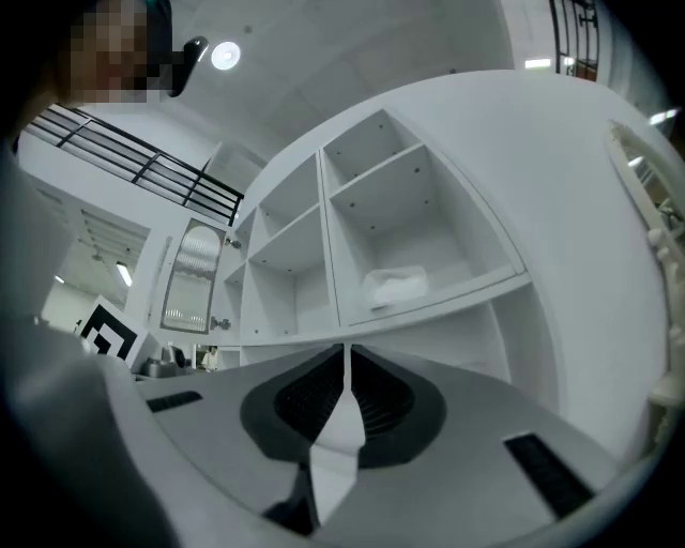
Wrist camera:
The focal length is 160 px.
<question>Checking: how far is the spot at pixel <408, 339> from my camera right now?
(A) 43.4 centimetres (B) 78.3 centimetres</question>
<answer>A</answer>
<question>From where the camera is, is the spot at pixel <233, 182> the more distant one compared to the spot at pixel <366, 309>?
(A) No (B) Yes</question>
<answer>B</answer>
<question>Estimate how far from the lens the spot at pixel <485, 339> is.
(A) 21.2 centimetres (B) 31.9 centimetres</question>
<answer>B</answer>
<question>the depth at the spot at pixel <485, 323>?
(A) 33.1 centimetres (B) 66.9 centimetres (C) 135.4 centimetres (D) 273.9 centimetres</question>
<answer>A</answer>
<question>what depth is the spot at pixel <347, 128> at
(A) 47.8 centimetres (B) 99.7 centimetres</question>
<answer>A</answer>
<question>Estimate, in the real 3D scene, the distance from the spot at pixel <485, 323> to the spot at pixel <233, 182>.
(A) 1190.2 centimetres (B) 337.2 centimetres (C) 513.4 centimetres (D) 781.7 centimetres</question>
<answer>C</answer>
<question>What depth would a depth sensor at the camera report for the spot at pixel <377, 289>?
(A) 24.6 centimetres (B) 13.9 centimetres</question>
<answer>A</answer>
